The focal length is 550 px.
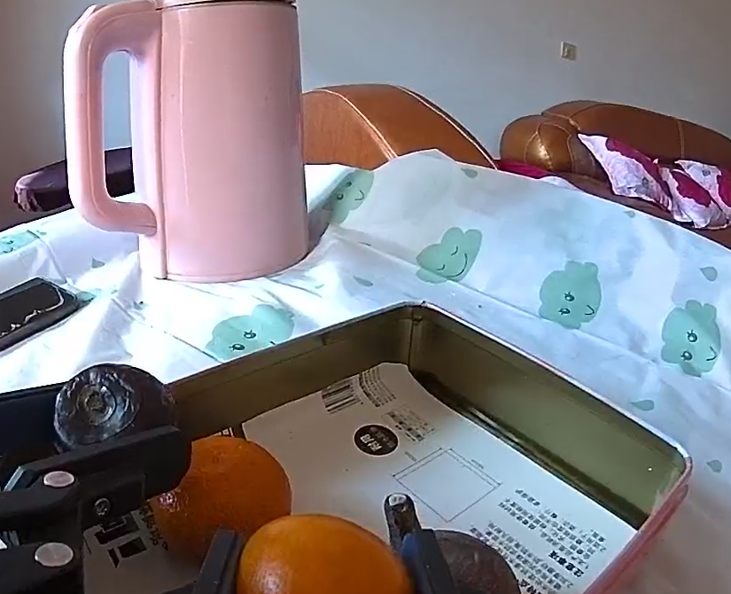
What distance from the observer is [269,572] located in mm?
87

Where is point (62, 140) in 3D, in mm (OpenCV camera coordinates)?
(-1233, -717, 1974)

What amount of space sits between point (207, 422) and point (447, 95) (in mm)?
2569

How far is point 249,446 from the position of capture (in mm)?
172

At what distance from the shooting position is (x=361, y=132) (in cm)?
133.6

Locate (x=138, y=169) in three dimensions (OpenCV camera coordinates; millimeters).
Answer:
(-162, -99, 368)

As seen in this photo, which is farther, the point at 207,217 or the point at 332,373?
the point at 207,217

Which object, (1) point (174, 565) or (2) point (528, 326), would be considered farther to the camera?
(2) point (528, 326)

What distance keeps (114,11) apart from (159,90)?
0.067 meters

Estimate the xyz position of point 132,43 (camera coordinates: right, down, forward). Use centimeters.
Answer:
(-14.8, -17.7, 31.4)

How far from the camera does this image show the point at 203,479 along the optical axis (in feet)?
0.515

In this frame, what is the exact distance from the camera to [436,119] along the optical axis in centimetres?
135.0

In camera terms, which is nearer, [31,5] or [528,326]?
[528,326]

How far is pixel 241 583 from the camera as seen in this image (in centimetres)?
8.9

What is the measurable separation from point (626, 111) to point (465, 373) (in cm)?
296.5

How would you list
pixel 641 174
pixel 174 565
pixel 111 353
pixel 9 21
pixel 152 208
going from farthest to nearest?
pixel 641 174, pixel 9 21, pixel 152 208, pixel 111 353, pixel 174 565

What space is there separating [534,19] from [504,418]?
9.254 ft

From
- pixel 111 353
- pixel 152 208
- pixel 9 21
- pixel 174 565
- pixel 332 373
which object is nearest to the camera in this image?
pixel 174 565

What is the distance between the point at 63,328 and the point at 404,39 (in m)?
2.393

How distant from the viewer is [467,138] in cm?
131.4

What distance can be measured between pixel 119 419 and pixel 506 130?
277.2cm

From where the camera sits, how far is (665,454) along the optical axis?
0.558 ft

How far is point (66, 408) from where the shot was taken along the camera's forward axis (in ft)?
0.457
